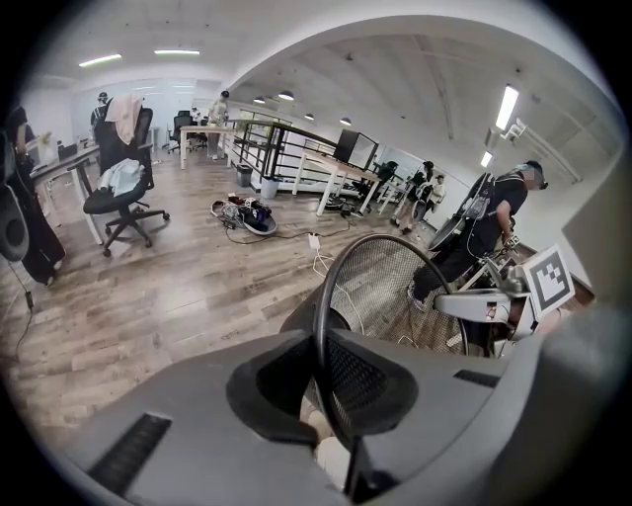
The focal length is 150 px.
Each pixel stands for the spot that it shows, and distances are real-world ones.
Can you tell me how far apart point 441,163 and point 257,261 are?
21.345 ft

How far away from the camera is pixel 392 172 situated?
251.2 cm

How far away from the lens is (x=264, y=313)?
2.797 ft

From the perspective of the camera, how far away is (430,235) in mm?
3938

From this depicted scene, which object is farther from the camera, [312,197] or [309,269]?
[312,197]

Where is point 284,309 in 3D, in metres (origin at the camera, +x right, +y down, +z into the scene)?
(-0.208, 0.365, 0.923)

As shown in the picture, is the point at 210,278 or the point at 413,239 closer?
the point at 210,278

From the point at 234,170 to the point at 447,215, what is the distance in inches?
261.25

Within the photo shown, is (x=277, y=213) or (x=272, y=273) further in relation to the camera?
(x=277, y=213)

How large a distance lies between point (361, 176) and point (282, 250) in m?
1.648

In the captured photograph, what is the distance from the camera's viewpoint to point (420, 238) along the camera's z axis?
10.659ft

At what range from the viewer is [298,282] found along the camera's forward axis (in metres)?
1.128

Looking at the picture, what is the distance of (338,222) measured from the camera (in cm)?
217.2

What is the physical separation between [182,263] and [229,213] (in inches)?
28.54

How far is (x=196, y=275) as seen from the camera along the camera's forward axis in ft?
2.801

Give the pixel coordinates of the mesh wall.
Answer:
[395, 288]

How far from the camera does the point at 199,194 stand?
1.577 m

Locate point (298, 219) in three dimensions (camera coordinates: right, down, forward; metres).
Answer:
(-0.228, -0.428, 1.834)
